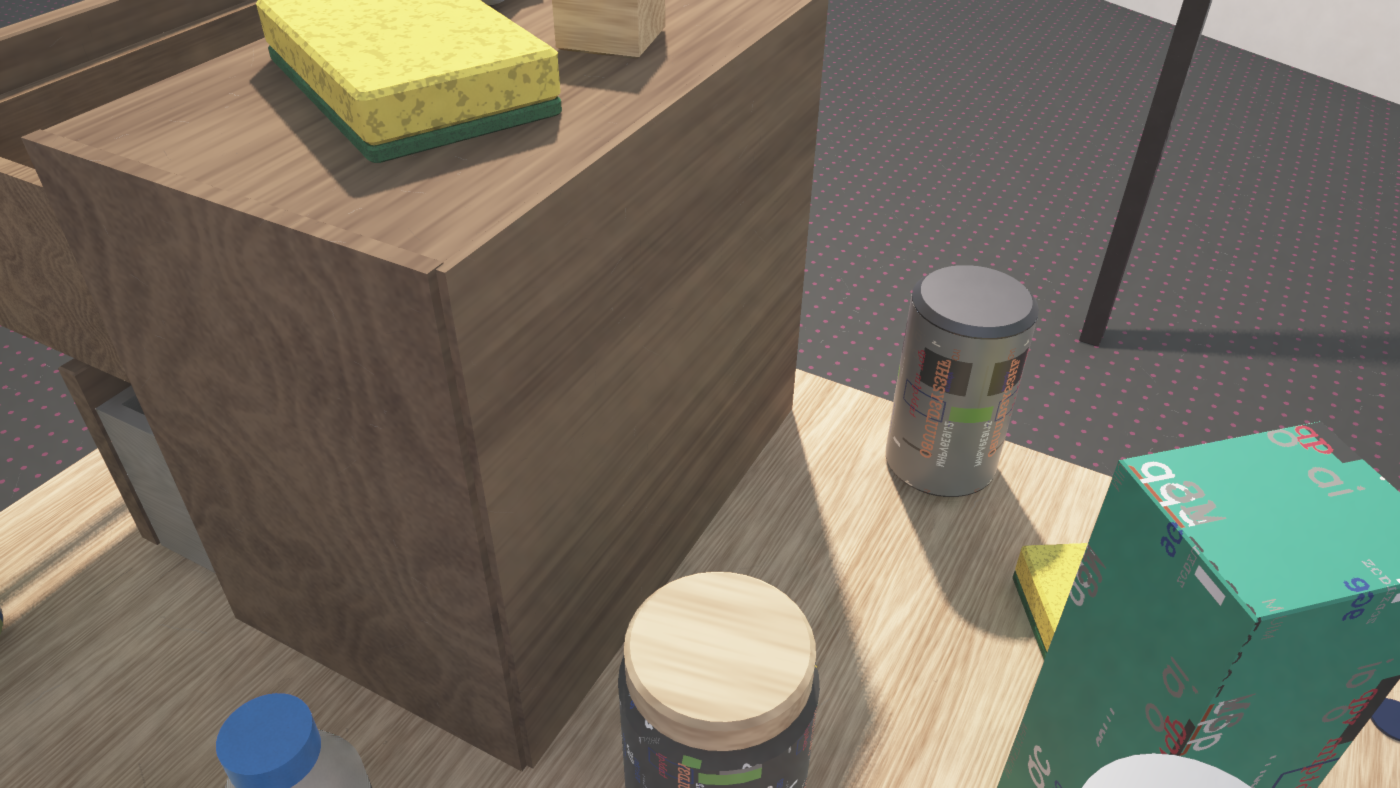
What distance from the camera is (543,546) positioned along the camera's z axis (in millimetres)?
399

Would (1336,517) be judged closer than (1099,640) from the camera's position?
Yes

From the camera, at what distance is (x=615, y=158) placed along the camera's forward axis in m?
0.355

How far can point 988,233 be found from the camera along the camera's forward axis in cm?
231.8

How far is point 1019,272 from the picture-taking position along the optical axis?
7.194 ft

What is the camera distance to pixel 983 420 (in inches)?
21.70

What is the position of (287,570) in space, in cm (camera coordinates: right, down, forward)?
(-18.4, 7.9, 45.5)

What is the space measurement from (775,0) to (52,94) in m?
0.336

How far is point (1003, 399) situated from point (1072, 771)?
8.71 inches

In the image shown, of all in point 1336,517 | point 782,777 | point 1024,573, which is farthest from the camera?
point 1024,573

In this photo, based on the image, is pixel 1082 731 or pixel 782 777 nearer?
pixel 782 777

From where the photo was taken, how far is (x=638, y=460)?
1.497 feet

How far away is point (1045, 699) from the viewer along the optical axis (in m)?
0.386

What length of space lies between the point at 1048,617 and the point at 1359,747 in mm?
148

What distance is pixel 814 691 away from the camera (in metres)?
0.341

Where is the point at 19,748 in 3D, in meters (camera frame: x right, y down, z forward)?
(-0.310, 0.162, 0.464)

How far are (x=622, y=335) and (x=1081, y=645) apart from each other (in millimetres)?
204

